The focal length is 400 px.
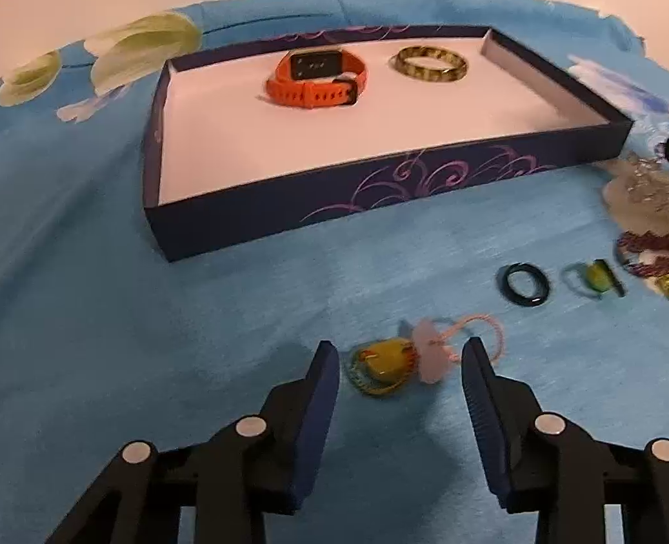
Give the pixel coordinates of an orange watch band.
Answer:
(317, 80)

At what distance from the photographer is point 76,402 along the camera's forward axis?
12.6 cm

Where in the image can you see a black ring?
(523, 283)

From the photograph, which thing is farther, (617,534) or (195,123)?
(195,123)

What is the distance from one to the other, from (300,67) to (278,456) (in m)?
0.268

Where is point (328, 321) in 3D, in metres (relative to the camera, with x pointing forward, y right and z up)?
(0.150, -0.002, -0.019)

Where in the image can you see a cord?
(441, 346)

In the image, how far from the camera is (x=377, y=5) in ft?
1.156

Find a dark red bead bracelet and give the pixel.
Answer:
[660,246]

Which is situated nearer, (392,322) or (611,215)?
(392,322)

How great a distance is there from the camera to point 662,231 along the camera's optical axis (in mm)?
175

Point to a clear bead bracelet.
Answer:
(648, 182)

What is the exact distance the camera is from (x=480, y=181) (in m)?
0.196

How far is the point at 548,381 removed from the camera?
0.129m

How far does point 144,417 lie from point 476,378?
11.3cm

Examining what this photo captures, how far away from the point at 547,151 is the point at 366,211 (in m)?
0.111

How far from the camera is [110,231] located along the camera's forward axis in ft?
0.595

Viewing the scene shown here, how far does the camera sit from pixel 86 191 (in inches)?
7.91

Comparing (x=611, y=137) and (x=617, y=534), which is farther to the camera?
(x=611, y=137)

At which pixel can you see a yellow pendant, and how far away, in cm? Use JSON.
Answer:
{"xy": [381, 364], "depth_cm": 13.1}

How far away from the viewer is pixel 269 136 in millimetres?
227

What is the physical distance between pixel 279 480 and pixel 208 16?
1.306 ft

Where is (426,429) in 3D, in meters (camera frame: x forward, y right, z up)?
(0.123, 0.029, -0.053)
